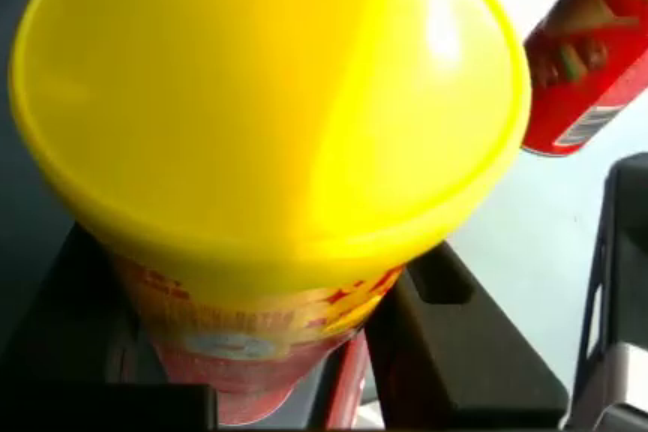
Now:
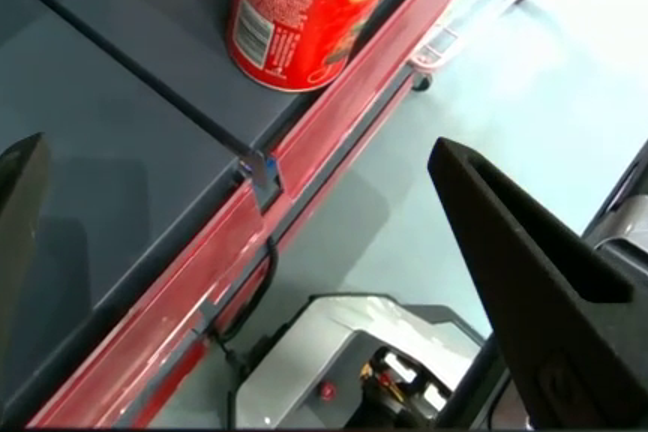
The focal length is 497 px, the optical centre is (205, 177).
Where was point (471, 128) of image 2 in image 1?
hidden
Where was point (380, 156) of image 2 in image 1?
hidden
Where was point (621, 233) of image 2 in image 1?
[624, 398]
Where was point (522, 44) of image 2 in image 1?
hidden
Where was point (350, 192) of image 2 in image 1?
hidden
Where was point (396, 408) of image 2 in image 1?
out of view
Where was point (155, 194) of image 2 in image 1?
out of view
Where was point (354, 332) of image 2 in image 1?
out of view
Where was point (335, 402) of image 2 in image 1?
out of view
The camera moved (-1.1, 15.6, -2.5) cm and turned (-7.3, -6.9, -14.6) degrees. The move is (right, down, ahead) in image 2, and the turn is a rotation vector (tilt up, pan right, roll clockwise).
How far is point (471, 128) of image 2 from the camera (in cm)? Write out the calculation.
Same point in image 1: hidden, so can't triangulate
Estimated depth ≈ 137.7 cm
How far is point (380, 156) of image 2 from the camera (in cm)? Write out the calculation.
Same point in image 1: hidden, so can't triangulate
Estimated depth ≈ 130.2 cm
